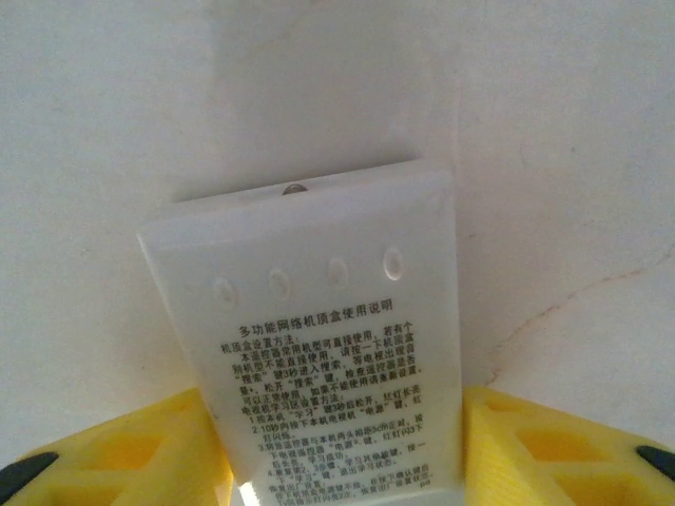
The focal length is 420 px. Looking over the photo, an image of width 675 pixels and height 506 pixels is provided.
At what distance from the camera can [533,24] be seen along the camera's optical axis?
0.066 m

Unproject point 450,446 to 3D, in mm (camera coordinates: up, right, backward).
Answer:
(-38, 22, -81)

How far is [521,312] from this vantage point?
9.0cm

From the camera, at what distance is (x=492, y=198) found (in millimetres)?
78

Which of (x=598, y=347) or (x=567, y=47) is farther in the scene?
(x=598, y=347)

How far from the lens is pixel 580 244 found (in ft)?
0.275

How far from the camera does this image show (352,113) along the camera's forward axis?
70 mm

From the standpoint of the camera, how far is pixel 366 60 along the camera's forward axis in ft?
0.217

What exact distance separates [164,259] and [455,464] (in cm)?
6.8

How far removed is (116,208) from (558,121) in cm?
8.0

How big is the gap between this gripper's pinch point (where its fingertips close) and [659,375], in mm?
78

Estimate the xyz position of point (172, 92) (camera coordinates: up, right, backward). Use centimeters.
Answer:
(2.6, -2.6, -6.6)

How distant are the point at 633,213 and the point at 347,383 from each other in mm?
66

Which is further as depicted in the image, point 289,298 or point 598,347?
point 598,347

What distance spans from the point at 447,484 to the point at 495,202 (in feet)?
0.190

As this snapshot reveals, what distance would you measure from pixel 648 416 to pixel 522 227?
71mm

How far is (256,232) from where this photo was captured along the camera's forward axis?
0.061 meters

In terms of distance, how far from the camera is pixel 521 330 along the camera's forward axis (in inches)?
3.62

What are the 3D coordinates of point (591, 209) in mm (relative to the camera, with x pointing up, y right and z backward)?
(8, 50, -81)

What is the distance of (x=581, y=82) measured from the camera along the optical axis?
7.0 centimetres

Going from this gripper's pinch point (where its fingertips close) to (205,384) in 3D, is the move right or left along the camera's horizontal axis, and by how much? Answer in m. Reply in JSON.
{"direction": "left", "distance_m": 0.024}

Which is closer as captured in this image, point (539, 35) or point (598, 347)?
point (539, 35)

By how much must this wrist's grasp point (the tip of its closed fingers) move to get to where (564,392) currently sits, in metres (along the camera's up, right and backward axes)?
(0.000, 0.054, -0.008)

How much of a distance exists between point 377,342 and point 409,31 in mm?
50
